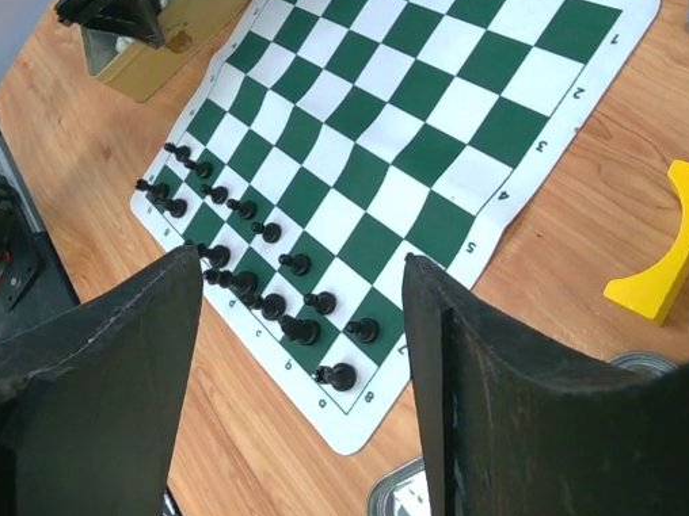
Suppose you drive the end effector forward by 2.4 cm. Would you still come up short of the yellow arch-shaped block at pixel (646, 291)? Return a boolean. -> True
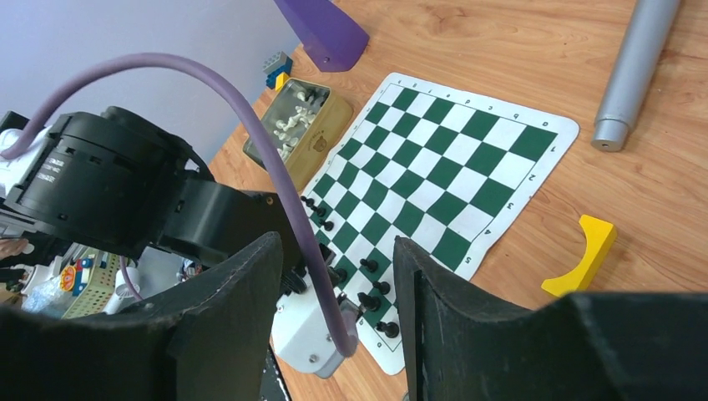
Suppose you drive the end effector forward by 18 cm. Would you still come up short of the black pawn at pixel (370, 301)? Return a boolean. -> False
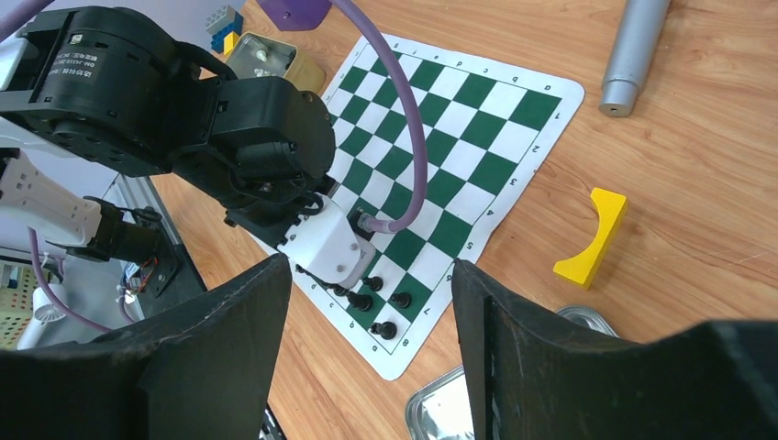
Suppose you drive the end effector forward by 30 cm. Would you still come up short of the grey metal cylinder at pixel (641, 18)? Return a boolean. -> False
